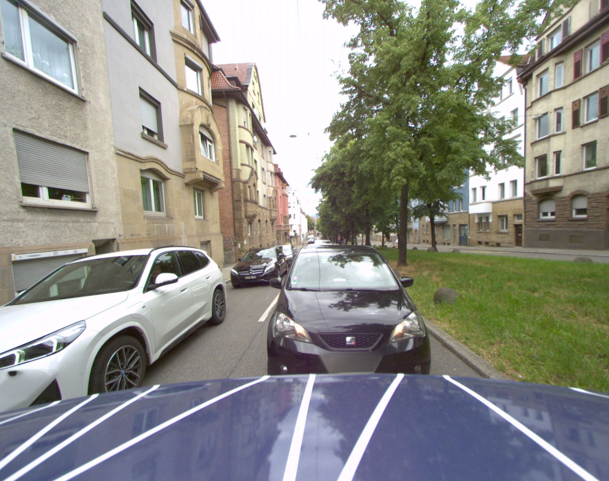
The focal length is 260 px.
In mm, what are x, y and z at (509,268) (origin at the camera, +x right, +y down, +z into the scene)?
(7239, 989, 8968)

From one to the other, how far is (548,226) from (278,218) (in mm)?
34601

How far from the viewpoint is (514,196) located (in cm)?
2411

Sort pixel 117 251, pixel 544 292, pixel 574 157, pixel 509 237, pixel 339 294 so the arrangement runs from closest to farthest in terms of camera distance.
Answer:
pixel 339 294, pixel 544 292, pixel 117 251, pixel 574 157, pixel 509 237

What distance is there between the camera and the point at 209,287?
499 centimetres

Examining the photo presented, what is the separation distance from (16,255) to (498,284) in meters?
11.4

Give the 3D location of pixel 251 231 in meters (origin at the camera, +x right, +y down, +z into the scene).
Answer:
(-5.31, -0.89, 26.12)

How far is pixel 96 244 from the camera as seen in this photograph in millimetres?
8096

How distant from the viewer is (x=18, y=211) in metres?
5.96

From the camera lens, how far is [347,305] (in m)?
2.79

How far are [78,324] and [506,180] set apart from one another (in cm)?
3180

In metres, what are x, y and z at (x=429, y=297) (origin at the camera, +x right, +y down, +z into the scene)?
(2.99, 1.36, 6.13)

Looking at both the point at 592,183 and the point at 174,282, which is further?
the point at 592,183

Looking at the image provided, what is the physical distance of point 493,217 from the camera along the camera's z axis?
2685cm

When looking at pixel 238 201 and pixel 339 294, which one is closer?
pixel 339 294

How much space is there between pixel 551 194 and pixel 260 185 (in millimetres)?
26776

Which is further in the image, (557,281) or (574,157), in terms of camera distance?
(574,157)

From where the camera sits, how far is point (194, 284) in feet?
14.9

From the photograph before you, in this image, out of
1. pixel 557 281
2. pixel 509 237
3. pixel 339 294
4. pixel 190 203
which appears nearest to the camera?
pixel 339 294

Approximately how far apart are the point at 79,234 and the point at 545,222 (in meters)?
29.0

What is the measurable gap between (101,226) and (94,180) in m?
1.39

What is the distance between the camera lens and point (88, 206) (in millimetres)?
7863

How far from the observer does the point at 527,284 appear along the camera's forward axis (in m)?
6.40
